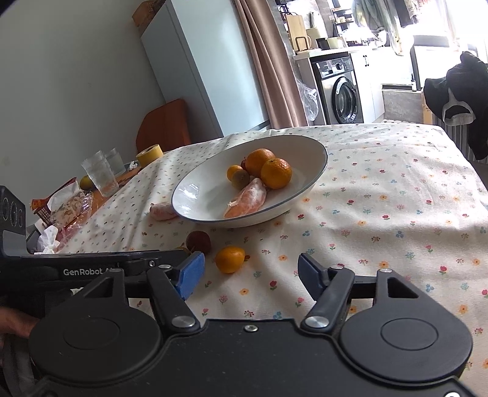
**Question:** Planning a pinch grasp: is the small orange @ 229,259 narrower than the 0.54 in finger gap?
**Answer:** no

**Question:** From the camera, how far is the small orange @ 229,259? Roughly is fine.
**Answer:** The camera is 19 cm from the small orange @ 229,259.

